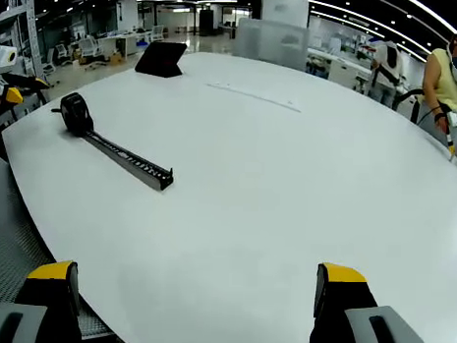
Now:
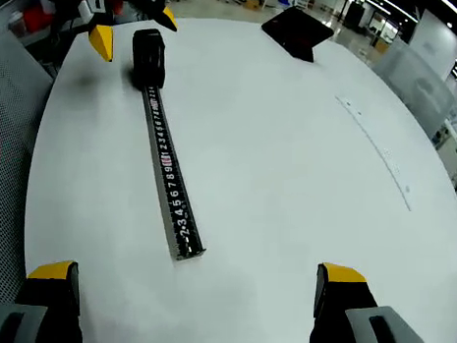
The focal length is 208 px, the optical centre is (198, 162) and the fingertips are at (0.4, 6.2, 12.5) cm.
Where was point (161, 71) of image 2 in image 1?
[89, 119]
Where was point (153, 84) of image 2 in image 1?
[87, 129]
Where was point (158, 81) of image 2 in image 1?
[90, 126]
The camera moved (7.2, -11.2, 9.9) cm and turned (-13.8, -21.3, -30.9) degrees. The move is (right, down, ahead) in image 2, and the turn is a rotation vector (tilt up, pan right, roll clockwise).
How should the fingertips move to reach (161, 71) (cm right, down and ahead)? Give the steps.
Same point in image 1: (89, 119)
Lens distortion: too large to triangulate
Depth by eye ≈ 28.7 cm
Right of the camera ≈ -5.4 cm
Down from the camera ≈ -13.6 cm
From the fingertips = (right, down, depth) − fingertips = (-5.4, -13.6, 28.7) − (0.4, 6.2, 12.5) = (-5.8, -19.8, 16.2) cm
Is that point where the fingertips would close? no
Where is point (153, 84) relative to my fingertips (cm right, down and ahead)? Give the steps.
Same point in image 1: (87, 129)
Lens distortion: too large to triangulate
Depth by eye ≈ 29.3 cm
Right of the camera ≈ -6.7 cm
Down from the camera ≈ -11.8 cm
From the fingertips = (right, down, depth) − fingertips = (-6.7, -11.8, 29.3) − (0.4, 6.2, 12.5) = (-7.1, -18.0, 16.8) cm
Is that point where the fingertips would close? no
